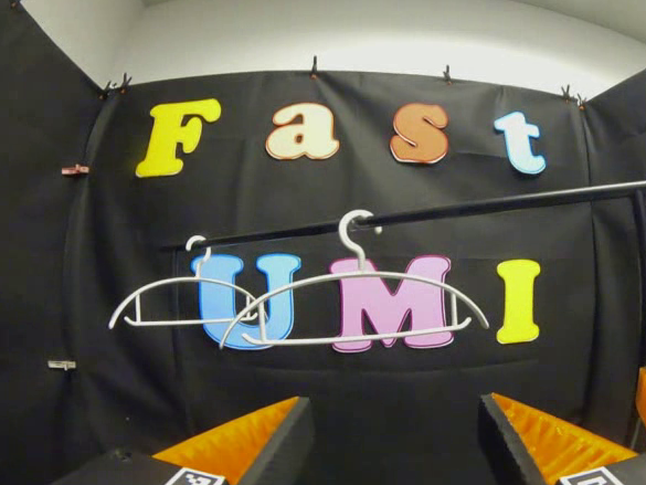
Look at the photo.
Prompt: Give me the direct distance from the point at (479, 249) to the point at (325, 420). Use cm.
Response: roughly 74.6 centimetres

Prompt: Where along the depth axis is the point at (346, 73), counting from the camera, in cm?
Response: roughly 113.7 centimetres

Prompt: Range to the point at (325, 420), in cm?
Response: roughly 91.2 centimetres

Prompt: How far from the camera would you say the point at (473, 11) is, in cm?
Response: roughly 150.4 centimetres

